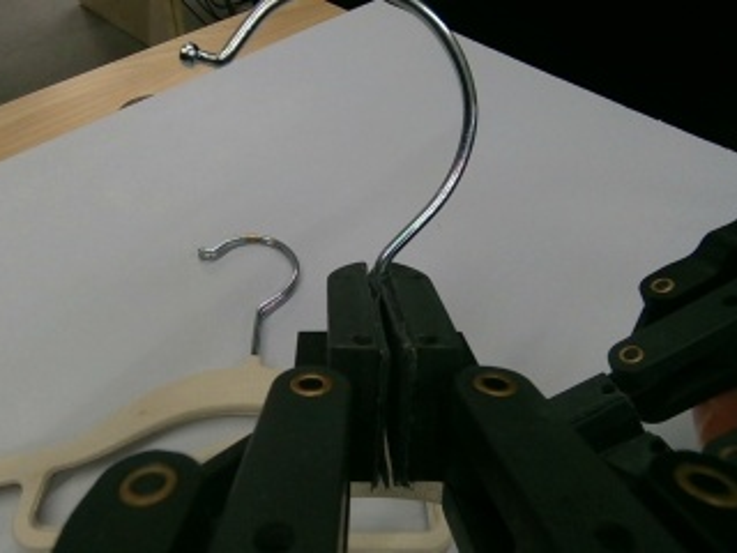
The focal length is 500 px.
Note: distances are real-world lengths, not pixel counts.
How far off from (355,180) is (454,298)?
0.100 metres

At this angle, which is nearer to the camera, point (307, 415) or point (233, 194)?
point (307, 415)

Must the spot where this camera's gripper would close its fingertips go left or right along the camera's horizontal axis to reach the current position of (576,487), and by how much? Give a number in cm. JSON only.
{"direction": "right", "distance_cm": 2.2}

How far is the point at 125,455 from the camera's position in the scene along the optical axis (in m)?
0.187

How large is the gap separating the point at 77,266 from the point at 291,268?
110 millimetres

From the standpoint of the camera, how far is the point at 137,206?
10.72 inches

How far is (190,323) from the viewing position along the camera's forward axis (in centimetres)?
22.8

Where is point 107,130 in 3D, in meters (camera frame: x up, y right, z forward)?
(0.096, -0.171, 0.310)

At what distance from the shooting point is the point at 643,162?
1.151 ft

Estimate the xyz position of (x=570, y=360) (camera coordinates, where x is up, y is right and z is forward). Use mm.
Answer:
(-39, 93, 242)

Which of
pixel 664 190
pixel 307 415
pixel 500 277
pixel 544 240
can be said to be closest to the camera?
pixel 307 415

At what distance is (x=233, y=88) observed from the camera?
0.357 metres

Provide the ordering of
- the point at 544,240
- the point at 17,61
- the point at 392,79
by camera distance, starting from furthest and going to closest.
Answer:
the point at 17,61 > the point at 392,79 > the point at 544,240

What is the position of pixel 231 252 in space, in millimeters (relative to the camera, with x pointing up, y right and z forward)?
(13, -73, 260)

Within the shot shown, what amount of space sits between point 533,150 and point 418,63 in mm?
127

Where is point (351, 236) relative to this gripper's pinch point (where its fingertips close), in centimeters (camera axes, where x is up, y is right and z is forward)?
(2.9, -1.0, 16.5)

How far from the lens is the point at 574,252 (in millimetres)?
289

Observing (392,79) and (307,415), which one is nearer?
(307,415)

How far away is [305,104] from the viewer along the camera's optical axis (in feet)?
1.157

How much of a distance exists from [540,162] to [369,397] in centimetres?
29.7

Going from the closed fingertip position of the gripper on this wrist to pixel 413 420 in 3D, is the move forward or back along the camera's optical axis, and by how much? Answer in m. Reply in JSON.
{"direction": "back", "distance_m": 0.032}

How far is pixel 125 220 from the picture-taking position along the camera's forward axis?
0.264 m

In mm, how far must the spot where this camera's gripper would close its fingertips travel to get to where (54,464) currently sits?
151

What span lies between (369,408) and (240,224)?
8.28 inches

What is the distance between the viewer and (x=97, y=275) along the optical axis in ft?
0.783

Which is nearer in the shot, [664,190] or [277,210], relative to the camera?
[277,210]

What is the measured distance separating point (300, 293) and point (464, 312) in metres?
0.082
